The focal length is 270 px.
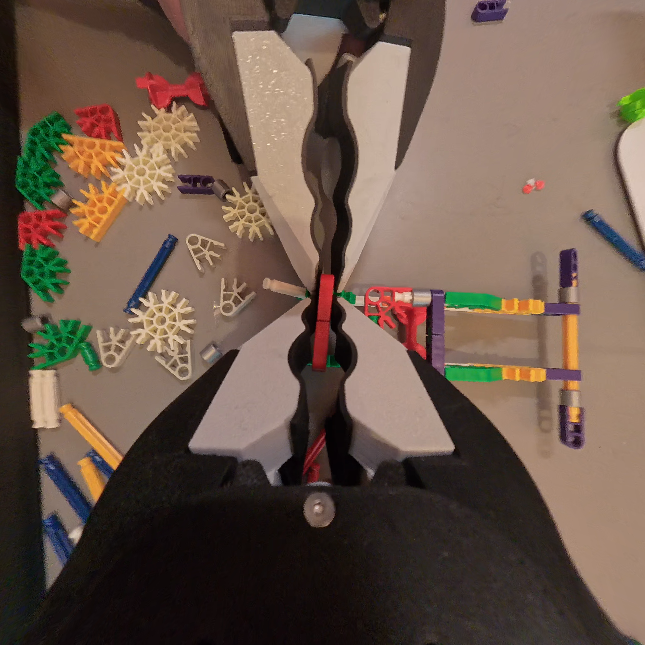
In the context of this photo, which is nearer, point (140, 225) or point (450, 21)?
point (140, 225)

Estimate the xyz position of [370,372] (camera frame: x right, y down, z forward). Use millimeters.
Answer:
(15, 16, 85)

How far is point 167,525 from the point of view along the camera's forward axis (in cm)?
4.7

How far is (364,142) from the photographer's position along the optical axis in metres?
0.112

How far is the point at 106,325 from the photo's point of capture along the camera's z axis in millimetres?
168

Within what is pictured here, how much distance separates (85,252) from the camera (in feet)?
0.562

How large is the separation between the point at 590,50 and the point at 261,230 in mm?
276

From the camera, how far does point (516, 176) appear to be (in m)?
0.188

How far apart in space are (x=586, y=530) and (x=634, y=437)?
65 mm

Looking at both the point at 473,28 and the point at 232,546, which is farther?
the point at 473,28

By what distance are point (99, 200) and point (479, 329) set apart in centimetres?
25.7

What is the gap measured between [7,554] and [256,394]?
0.614 ft

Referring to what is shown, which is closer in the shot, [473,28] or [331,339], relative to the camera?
[331,339]

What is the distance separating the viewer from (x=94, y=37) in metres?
0.185

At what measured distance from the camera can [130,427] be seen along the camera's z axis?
0.162m

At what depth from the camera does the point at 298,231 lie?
0.396 feet

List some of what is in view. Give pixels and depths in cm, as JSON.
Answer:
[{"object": "model", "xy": [488, 331], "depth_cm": 17.6}, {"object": "blue rod", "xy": [610, 239], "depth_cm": 18.1}, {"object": "flat red connector", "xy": [323, 321], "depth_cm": 12.7}]

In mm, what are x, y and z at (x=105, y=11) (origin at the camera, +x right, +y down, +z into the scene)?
(-150, -215, 187)
